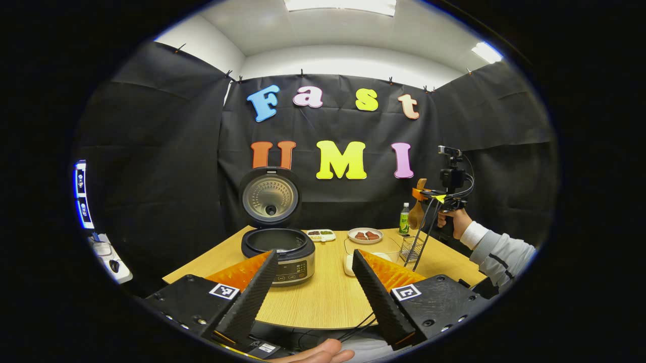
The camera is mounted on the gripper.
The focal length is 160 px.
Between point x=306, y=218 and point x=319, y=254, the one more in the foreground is point x=319, y=254.
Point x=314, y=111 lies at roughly 1087 mm from the camera.
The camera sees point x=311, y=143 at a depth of 1096 mm.
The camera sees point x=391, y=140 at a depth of 1092 mm.
